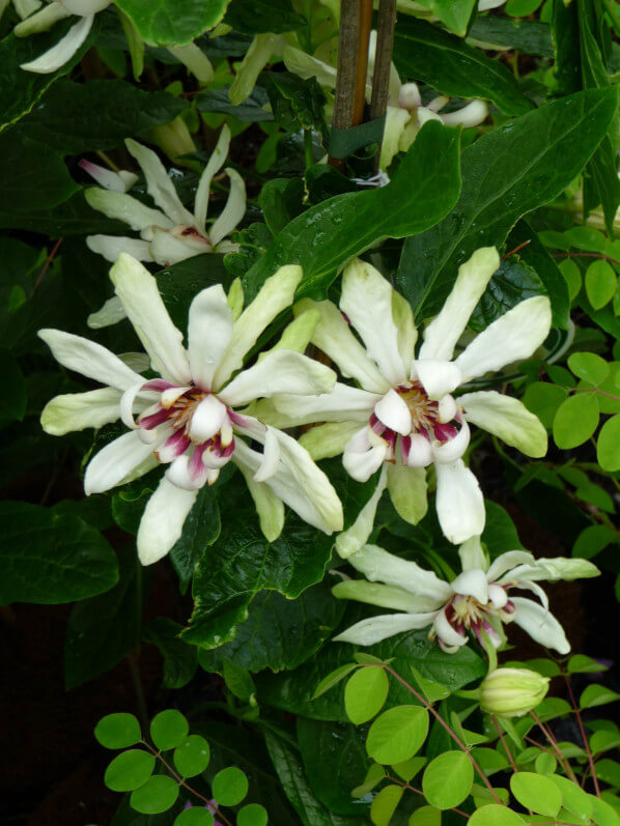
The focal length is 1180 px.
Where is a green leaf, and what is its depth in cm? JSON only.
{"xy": [366, 216], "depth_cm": 31.8}
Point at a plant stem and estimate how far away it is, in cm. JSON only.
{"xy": [448, 731], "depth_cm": 39.8}
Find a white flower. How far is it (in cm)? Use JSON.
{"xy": [195, 406], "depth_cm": 33.1}
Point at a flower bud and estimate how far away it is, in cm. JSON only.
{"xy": [512, 691], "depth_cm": 39.7}
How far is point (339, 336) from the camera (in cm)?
34.3
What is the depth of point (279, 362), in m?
0.309
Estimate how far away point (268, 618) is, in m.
0.423
